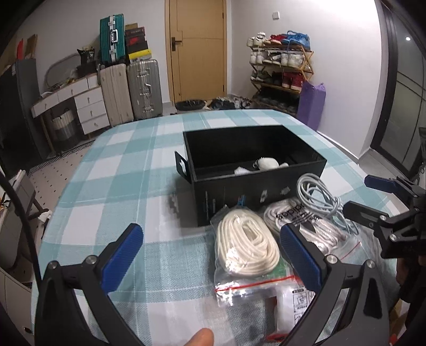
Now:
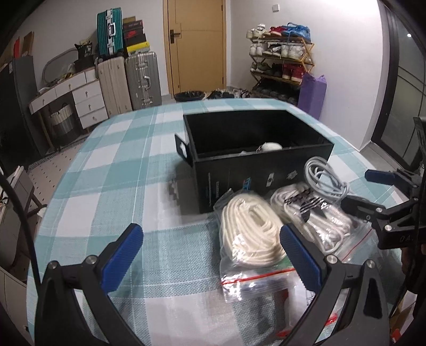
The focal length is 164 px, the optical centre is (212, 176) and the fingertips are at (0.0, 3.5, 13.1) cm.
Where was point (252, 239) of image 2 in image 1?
[244, 252]
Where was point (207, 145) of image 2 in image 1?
[205, 160]
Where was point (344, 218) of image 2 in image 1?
[333, 232]
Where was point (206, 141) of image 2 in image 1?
[205, 157]
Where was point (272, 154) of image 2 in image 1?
[265, 173]
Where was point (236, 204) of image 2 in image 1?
[230, 220]
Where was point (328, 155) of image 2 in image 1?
[321, 171]
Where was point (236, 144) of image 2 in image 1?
[233, 159]
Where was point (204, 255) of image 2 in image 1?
[201, 265]
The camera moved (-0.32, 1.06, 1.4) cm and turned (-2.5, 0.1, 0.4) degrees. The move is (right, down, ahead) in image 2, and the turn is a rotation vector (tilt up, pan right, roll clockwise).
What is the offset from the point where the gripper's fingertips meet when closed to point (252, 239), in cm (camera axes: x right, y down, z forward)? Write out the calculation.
Same point in image 1: (244, 252)
Lens distortion: small
Without the rotation = (244, 252) rotated by (2.5, -0.1, -0.4) degrees = (244, 243)
Disparity in x = 244 − 252 = -8 px, too small to triangulate
Depth by eye ≈ 11.6 cm
Right of the camera ≈ 3.1 cm
Down from the camera ≈ 4.8 cm
From the fingertips = (right, down, depth) − fingertips = (3.1, 4.8, 11.6) − (0.0, 3.5, 13.1) = (3.1, 1.3, -1.5) cm
If I closed now, would that point be between the fingertips? maybe
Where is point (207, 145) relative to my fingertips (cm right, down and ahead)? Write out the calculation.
Same point in image 1: (205, 160)
Lens distortion: small
Without the rotation = (205, 160) rotated by (2.5, -0.1, -0.4) degrees = (205, 153)
Disparity in y = 153 − 145 = 8 px, too small to triangulate
Depth by eye ≈ 26.0 cm
Right of the camera = (x − centre x) × depth ÷ focal length = (207 − 212) × 26.0 ÷ 164 = -0.8 cm
Down from the camera = (y − centre y) × depth ÷ focal length = (145 − 176) × 26.0 ÷ 164 = -4.9 cm
From the fingertips = (right, down, depth) − fingertips = (-0.8, -4.9, 26.0) − (0.0, 3.5, 13.1) = (-0.8, -8.4, 12.9) cm
If I closed now, would that point be between the fingertips? no
